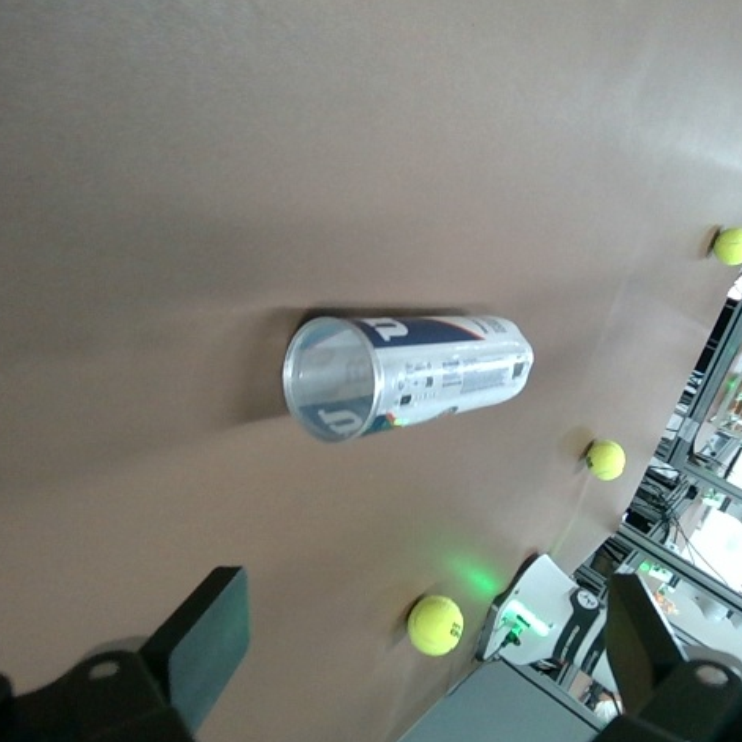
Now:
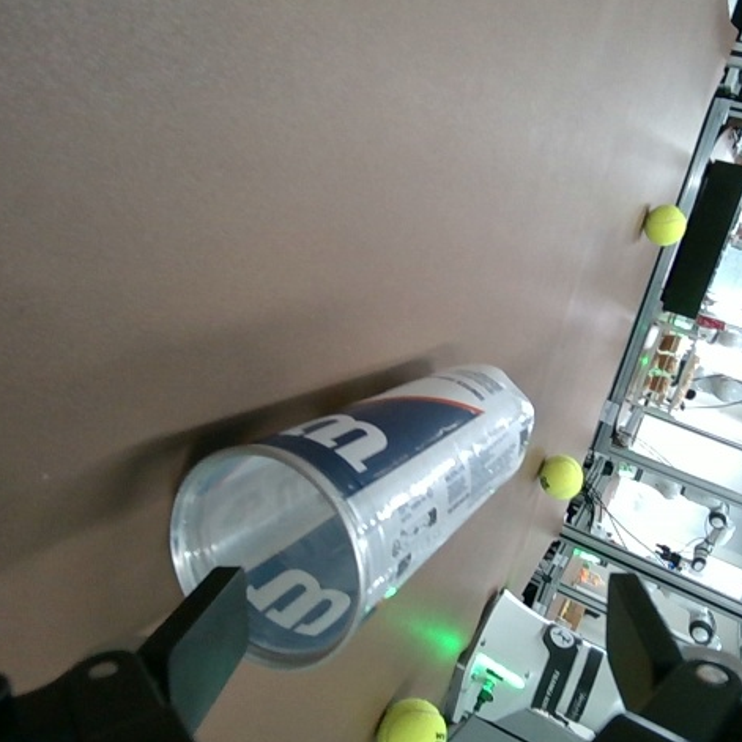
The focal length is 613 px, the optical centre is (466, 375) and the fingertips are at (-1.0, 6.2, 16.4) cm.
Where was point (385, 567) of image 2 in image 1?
[392, 393]
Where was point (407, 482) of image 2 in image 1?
[414, 354]
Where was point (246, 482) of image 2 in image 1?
[331, 349]
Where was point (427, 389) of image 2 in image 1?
[450, 319]
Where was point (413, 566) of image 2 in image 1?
[413, 407]
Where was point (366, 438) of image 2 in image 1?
[395, 328]
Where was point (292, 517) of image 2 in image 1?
[353, 384]
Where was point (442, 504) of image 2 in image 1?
[438, 378]
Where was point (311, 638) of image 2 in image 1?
[336, 433]
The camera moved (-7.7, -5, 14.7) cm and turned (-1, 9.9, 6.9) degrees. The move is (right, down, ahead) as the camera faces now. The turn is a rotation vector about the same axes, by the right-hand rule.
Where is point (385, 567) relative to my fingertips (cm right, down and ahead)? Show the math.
In image 1: (392, 393)
Lens distortion: small
With the camera's turn undone = (392, 393) rotated by (1, -9.9, -6.9) degrees = (284, 398)
Shift in y = 398 - 567 = -169 px
Pixels from centre = 398 - 375 = 23 px
Depth = (focal length · move down - pixels from centre · move ahead) / shift = (613 · (-5) - 23 · 14.7) / (-169) = (-3065 - 338.1) / (-169) = -3403.1 / (-169) = 20.1 cm
Right of the camera = (x - centre x) · depth / focal length = (385 - 466) · 20.1 / 613 = -2.7 cm
Down from the camera = (y - centre y) · depth / focal length = (567 - 375) · 20.1 / 613 = 6.3 cm
Offset = (right, down, depth) - fingertips = (-2.7, 6.3, 20.1) - (-1.0, 6.2, 16.4) = (-1.7, 0.1, 3.7) cm
Would closing now pinch that exact spot? no
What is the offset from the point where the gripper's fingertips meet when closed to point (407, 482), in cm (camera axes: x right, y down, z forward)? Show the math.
In image 1: (414, 354)
Lens distortion: small
With the camera's turn undone = (414, 354) rotated by (1, -9.9, -6.9) degrees = (302, 356)
Shift in y = 356 - 482 = -126 px
Pixels from centre = 356 - 375 = -19 px
Depth = (focal length · move down - pixels from centre · move ahead) / shift = (613 · (-5) - (-19) · 14.7) / (-126) = (-3065 - (-279.3)) / (-126) = -2785.7 / (-126) = 22.1 cm
Right of the camera = (x - centre x) · depth / focal length = (407 - 466) · 22.1 / 613 = -2.1 cm
Down from the camera = (y - centre y) · depth / focal length = (482 - 375) · 22.1 / 613 = 3.9 cm
Offset = (right, down, depth) - fingertips = (-2.1, 3.9, 22.1) - (-1.0, 6.2, 16.4) = (-1.1, -2.3, 5.7) cm
Would closing now pinch that exact spot? no
